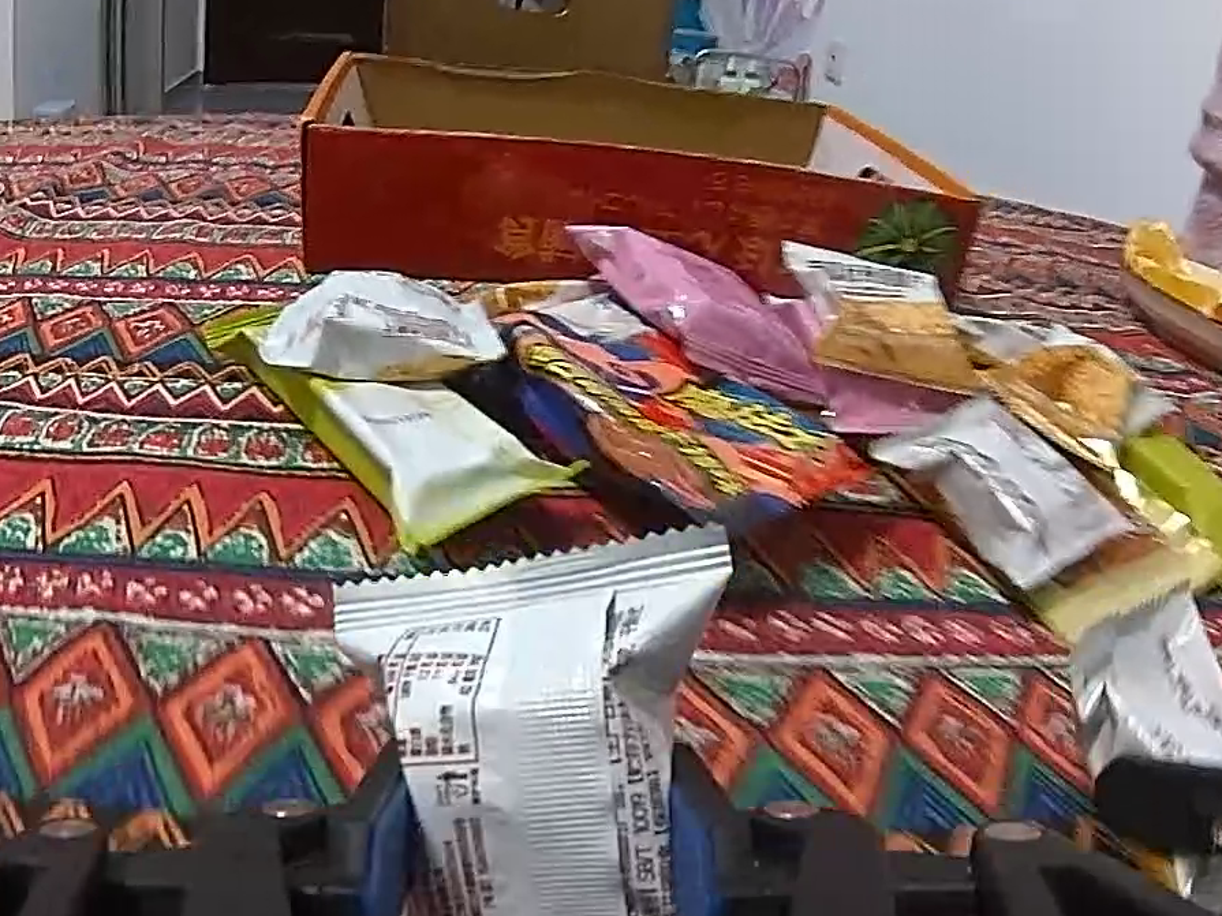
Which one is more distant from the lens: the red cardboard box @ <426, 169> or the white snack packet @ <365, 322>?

the red cardboard box

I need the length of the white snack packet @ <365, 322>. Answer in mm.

~73 millimeters

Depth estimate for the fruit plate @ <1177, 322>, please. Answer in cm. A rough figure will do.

~52 centimeters

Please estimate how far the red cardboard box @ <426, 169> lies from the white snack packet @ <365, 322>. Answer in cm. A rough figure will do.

~15 centimeters

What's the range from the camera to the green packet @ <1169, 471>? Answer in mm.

~339 millimeters

